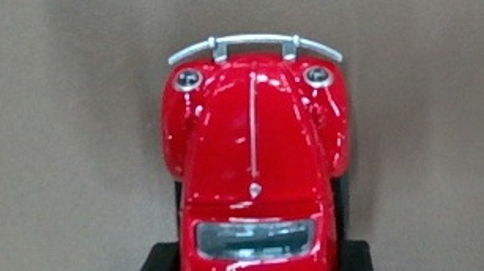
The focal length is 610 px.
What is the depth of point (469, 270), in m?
0.170
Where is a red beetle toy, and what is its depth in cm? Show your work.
Pixel: (254, 123)
Edges: (180, 225), (341, 225)
Apparent size = 341 − 180 = 161 px
Real size ≈ 3.7 cm
Distance from the camera = focal length × real size / apparent size = 610 × 3.7 / 161 = 14.0 cm
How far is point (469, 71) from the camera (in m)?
0.163
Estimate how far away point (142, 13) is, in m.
0.158
